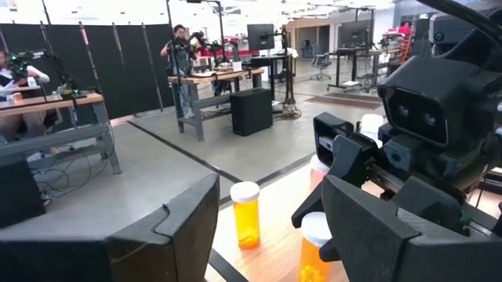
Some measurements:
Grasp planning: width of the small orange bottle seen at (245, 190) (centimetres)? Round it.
Best guess: 2 centimetres.

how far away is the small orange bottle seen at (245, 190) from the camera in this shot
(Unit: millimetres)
Roughly 226 millimetres from the viewpoint.

